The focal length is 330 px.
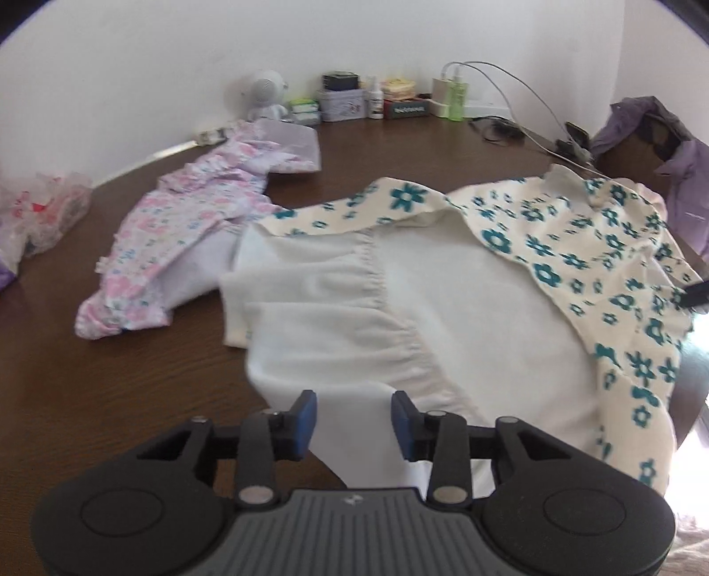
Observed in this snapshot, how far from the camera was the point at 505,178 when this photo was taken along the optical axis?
402 millimetres

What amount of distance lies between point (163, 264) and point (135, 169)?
496mm

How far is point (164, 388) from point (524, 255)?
32.5cm

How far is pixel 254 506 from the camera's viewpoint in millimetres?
56

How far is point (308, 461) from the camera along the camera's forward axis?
6.93 inches

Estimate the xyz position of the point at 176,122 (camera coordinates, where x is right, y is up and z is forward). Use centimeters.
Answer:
(-36.1, 40.1, 50.9)

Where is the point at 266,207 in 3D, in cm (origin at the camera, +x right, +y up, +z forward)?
(-8.9, 11.4, 31.0)

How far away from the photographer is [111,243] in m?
0.34

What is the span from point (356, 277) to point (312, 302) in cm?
4.3

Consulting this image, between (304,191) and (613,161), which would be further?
(613,161)

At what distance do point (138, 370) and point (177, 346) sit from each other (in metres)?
0.04

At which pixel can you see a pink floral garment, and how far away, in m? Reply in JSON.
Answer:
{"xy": [186, 234], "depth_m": 0.244}

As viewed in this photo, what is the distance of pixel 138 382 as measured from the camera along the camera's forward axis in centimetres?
21.0

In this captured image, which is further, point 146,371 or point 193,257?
point 193,257

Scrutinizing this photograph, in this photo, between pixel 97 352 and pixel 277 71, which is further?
pixel 277 71

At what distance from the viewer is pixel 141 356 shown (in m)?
0.23

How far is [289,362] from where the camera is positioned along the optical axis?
197 millimetres

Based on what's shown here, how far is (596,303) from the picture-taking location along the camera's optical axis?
0.23 m

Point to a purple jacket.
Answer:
(688, 179)
